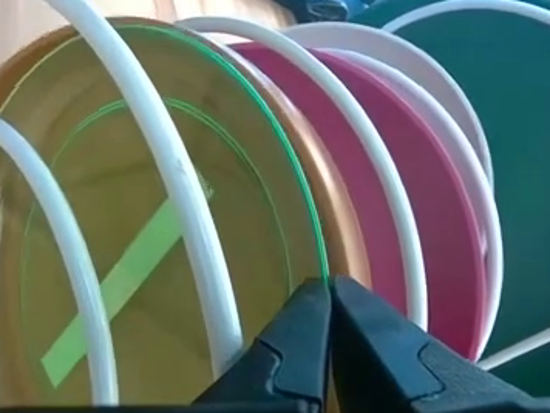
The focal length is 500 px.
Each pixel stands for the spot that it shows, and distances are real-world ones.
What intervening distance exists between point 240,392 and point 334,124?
114 mm

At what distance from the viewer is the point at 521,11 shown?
23.1 centimetres

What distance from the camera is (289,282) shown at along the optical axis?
0.124 metres

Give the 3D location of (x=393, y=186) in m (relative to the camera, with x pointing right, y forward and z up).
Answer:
(0.035, 0.146, 0.006)

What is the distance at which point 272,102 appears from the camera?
12.7 cm

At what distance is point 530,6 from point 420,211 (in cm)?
12.3

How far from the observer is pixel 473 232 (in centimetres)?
17.7

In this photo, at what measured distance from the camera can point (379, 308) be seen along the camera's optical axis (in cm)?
8.6

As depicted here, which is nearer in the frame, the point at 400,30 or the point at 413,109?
the point at 413,109

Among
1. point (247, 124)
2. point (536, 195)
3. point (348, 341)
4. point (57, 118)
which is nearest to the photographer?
point (348, 341)

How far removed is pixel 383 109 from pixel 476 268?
0.067 meters

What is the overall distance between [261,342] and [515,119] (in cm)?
22.4

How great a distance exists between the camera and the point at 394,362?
0.220 ft

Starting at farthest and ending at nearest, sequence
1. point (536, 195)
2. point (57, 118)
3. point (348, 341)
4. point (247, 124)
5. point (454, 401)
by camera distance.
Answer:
1. point (536, 195)
2. point (57, 118)
3. point (247, 124)
4. point (348, 341)
5. point (454, 401)

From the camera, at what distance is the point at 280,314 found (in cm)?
8.4

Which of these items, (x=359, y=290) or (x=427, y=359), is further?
(x=359, y=290)

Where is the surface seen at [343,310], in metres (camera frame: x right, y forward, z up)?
(0.012, 0.087, -0.018)

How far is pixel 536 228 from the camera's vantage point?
24.5 cm

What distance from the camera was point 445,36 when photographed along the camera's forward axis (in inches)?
9.97

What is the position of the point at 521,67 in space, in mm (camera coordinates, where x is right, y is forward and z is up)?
(121, 241, 68)

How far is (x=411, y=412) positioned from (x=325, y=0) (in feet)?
2.021

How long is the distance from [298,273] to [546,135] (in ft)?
0.601

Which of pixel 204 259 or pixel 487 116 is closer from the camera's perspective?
pixel 204 259
